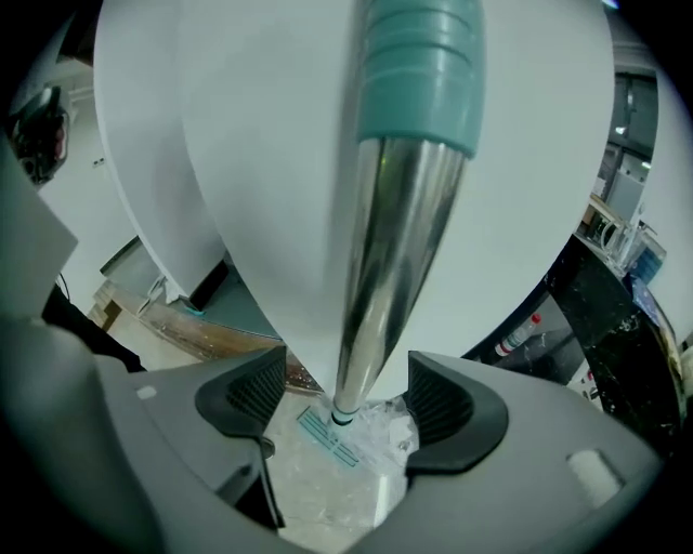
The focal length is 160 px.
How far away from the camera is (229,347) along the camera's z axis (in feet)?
1.990

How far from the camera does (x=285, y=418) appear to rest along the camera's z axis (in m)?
0.623

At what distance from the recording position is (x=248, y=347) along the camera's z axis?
23.73 inches

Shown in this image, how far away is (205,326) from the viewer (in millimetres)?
667

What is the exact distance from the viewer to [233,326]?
675mm

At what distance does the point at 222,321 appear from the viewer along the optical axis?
69.2 cm

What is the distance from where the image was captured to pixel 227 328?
66.9 cm

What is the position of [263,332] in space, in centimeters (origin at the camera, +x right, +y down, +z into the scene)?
(-36.1, 27.0, 63.6)

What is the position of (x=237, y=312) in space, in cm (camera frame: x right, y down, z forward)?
(-56.6, 21.6, 73.9)

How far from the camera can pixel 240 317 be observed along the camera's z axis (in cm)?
71.3

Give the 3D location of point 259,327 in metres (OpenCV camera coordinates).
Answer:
(-0.392, 0.255, 0.657)

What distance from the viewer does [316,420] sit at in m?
0.617
